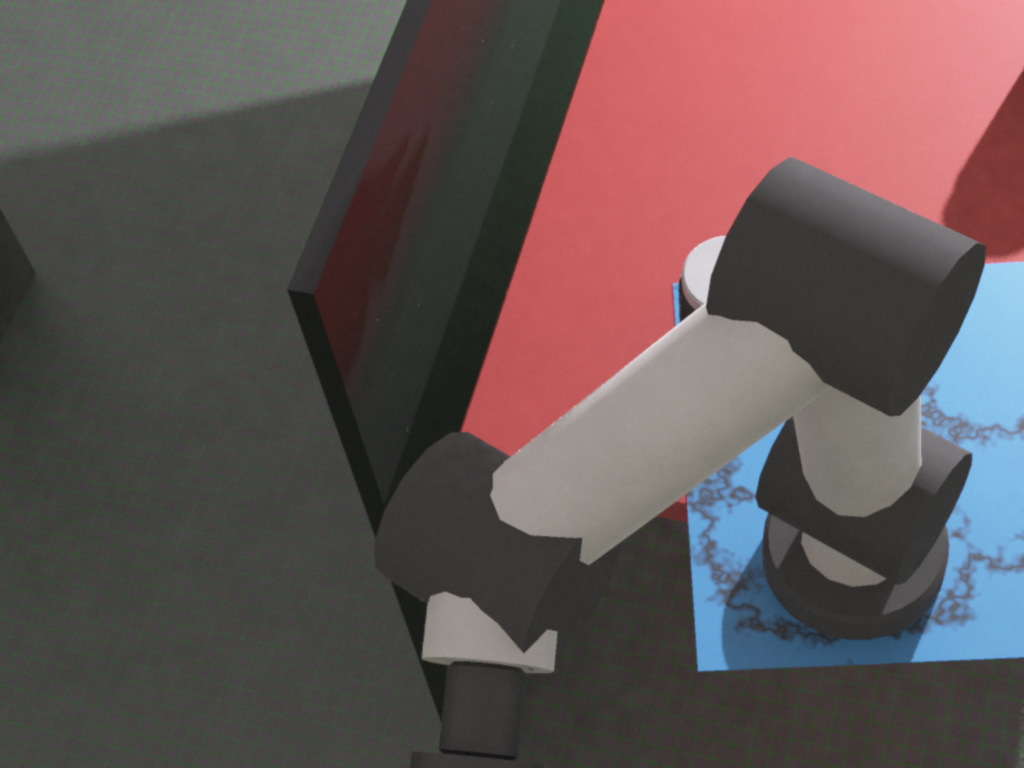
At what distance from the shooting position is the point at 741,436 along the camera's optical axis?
0.95m

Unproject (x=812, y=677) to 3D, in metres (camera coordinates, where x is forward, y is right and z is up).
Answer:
(2.047, 0.354, -0.346)

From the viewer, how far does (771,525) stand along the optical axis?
1289 mm

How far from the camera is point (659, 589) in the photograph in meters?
2.13

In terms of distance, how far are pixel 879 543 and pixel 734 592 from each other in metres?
0.17

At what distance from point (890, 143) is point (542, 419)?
0.41 metres

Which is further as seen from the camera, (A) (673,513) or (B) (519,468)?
(A) (673,513)

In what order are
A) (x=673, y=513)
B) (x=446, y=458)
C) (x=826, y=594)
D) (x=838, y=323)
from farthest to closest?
(x=673, y=513) → (x=826, y=594) → (x=446, y=458) → (x=838, y=323)

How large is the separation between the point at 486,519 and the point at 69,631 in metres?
1.32

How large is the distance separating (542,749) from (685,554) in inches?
12.03

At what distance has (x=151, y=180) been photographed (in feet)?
8.47

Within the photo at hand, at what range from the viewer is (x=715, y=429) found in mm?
945

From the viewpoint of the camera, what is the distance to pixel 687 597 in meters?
2.12

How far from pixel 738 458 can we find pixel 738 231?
47.7 centimetres

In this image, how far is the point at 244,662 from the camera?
213.3 centimetres

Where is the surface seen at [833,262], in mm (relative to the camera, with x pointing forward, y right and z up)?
(889, 165, 62)

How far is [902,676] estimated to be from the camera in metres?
2.04

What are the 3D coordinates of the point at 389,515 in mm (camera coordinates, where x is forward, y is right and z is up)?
(1024, -72, -78)

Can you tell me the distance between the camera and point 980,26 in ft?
5.20

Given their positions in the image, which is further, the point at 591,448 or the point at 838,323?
the point at 591,448

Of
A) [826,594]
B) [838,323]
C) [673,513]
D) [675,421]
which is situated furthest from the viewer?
[673,513]

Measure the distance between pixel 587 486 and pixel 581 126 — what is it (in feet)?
2.17
